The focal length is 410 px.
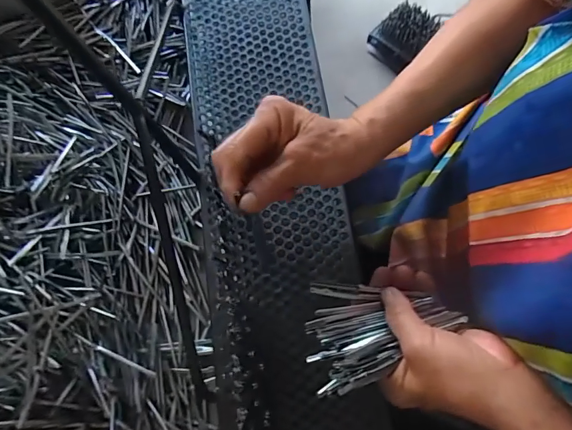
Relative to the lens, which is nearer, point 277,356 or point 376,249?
point 277,356

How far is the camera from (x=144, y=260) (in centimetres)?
47.8

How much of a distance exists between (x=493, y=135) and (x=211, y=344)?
0.341 meters

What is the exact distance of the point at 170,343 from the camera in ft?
1.470

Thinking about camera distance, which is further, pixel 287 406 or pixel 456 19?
pixel 287 406

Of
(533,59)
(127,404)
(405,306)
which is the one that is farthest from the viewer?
(127,404)

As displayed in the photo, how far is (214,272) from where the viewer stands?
482 mm

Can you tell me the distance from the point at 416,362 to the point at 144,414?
0.918 feet

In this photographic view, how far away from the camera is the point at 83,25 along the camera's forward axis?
1.930 feet

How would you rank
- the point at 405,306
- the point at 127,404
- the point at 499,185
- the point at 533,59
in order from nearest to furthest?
the point at 533,59 < the point at 499,185 < the point at 405,306 < the point at 127,404

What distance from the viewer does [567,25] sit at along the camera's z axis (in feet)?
0.703

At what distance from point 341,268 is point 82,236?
0.297 metres

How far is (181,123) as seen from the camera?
0.540m

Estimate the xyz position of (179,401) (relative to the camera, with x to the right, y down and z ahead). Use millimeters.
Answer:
(-111, 195, 428)

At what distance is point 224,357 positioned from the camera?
44.0cm

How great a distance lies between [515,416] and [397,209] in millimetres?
262

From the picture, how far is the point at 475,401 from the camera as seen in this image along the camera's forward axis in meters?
0.258

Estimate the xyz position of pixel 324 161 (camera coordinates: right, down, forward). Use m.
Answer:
(0.027, -0.038, 0.290)

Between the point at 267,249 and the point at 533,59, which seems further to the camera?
the point at 267,249

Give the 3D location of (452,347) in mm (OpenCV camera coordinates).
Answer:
(111, 88, 273)

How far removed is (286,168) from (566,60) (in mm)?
171

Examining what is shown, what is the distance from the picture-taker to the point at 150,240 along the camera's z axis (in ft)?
1.587

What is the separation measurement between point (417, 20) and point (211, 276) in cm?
93.6
